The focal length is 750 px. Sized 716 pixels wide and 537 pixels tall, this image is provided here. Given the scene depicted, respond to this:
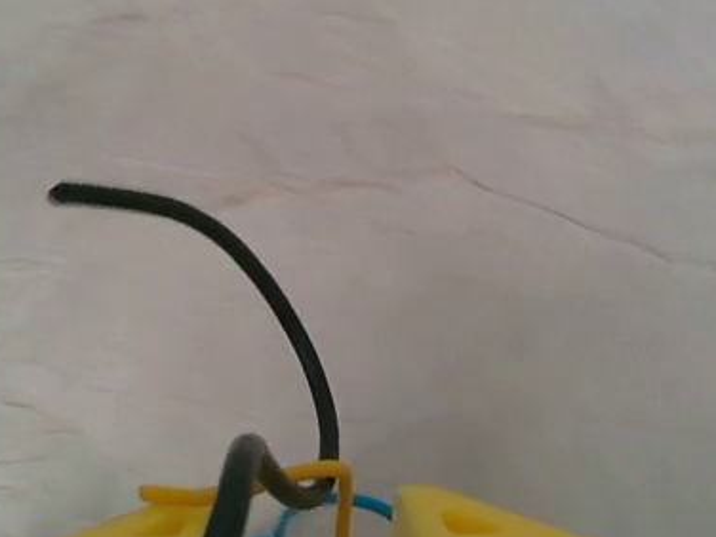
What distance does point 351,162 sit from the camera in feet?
0.518

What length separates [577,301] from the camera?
0.147 meters

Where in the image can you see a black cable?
(273,288)

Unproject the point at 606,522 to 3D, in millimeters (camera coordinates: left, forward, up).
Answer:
(-44, 137, -45)

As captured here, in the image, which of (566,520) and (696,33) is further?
(696,33)

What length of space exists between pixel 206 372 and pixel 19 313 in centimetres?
4.3

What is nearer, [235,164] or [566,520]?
[566,520]

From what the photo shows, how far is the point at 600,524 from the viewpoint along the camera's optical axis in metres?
0.137

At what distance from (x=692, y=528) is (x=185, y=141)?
0.124m

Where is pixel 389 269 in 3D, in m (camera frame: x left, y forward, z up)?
(-0.006, 0.152, 0.000)

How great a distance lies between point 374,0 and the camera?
16.8 centimetres

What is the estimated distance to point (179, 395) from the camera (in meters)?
0.148

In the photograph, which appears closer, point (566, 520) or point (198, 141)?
point (566, 520)

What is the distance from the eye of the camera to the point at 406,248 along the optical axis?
0.500 feet

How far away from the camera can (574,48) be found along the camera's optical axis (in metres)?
0.161

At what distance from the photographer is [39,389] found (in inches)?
5.89

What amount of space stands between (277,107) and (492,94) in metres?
0.046

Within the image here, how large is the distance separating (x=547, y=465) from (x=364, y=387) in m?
0.036
